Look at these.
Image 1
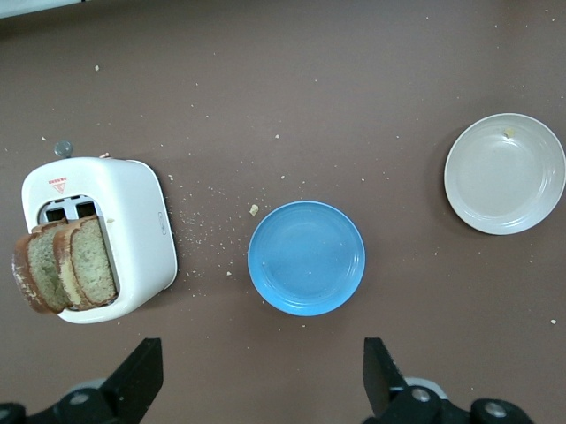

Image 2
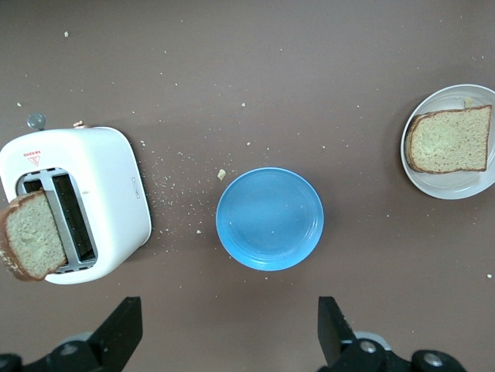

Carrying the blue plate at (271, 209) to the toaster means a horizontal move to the left in the frame.
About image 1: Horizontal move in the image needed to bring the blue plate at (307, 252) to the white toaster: left.
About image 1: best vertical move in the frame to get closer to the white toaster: up
